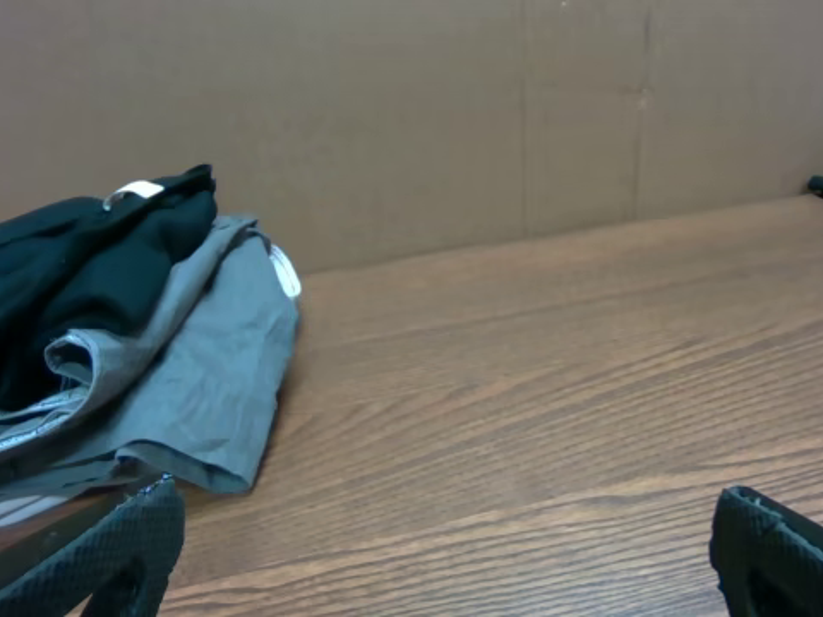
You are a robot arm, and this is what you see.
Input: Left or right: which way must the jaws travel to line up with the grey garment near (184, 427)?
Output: left
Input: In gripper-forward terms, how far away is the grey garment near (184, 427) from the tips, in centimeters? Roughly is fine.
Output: ~18 cm
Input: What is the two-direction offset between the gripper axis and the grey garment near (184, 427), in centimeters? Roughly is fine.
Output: 15 cm to the left; 12 cm down
